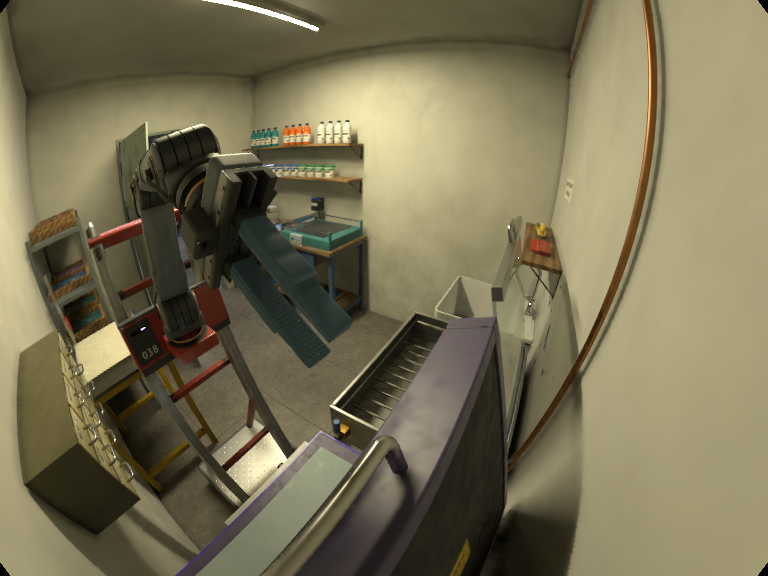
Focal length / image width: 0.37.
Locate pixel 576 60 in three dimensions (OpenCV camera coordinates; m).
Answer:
(1.161, -1.372, 1.036)

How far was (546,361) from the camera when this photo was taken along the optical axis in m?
0.911

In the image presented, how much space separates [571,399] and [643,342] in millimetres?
293

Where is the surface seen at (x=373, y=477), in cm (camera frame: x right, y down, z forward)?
(-0.8, 15.3, 19.4)

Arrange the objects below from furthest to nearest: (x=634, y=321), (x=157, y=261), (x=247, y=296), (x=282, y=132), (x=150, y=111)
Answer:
(x=282, y=132) → (x=150, y=111) → (x=157, y=261) → (x=634, y=321) → (x=247, y=296)

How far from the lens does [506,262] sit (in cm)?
57.3

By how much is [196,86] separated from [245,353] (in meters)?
2.891

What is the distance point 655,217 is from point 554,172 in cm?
180.5

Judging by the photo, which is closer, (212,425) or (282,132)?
(212,425)

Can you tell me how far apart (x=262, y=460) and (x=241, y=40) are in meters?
3.011

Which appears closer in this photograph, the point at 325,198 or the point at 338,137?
the point at 338,137

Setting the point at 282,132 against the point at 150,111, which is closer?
the point at 150,111

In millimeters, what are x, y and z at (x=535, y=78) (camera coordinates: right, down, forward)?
(1109, -1533, 1474)

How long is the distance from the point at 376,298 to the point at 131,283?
2.703 m

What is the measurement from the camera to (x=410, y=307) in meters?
2.867

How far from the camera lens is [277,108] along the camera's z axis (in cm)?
264.1

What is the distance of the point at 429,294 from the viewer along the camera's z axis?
8.845ft

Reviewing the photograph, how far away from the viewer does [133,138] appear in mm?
1332

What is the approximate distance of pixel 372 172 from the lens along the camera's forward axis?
2.461 m

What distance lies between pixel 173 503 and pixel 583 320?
2.245 meters

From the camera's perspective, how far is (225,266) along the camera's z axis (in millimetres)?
240

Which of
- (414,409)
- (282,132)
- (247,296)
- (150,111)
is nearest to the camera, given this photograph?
(247,296)

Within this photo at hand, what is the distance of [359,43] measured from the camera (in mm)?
1832
